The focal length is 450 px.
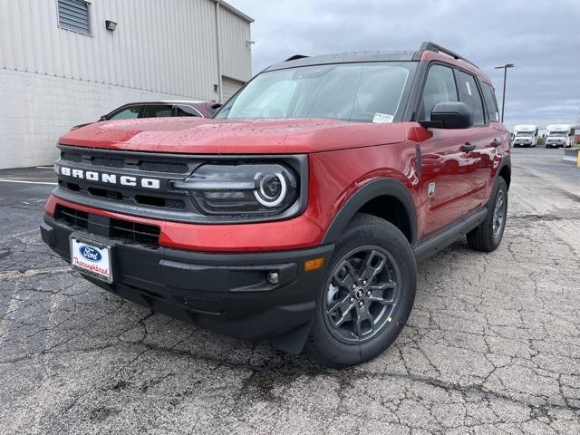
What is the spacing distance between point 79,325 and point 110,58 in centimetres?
1322

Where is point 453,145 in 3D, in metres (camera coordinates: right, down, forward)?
(1.17, -0.51, 3.24)

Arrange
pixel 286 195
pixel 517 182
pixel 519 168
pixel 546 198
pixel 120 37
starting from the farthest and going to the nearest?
pixel 519 168, pixel 120 37, pixel 517 182, pixel 546 198, pixel 286 195

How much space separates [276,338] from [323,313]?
0.26 meters

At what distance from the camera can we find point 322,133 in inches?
80.3

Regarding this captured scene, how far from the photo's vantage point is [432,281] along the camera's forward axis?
3807mm

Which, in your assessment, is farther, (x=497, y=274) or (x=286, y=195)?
(x=497, y=274)

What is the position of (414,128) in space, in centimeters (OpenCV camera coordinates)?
(76, -54, 276)

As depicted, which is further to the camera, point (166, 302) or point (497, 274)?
point (497, 274)

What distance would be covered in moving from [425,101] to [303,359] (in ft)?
6.10

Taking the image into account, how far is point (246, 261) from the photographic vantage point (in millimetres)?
1847

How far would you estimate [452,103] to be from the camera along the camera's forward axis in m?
2.75

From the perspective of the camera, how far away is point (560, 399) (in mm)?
2160

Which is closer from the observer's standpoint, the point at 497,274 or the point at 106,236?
the point at 106,236

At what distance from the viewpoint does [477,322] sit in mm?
3018

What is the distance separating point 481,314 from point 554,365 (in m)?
0.71

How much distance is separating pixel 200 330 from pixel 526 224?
5.10m

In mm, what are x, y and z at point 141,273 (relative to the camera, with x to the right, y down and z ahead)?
(-653, 246, 2006)

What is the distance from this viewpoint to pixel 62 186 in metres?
2.62

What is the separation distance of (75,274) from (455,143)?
10.4 ft

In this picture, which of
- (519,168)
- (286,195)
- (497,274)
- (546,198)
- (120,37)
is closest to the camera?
(286,195)

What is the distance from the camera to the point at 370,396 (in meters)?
2.18

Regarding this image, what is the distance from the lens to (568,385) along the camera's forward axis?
7.47 feet
